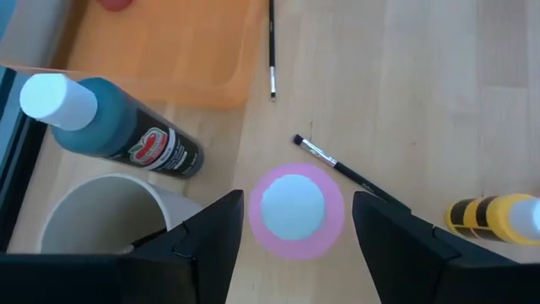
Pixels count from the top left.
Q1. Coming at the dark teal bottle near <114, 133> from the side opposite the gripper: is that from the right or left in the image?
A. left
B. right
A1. A

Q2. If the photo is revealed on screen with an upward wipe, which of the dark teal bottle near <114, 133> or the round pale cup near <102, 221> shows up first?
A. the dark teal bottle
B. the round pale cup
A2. B

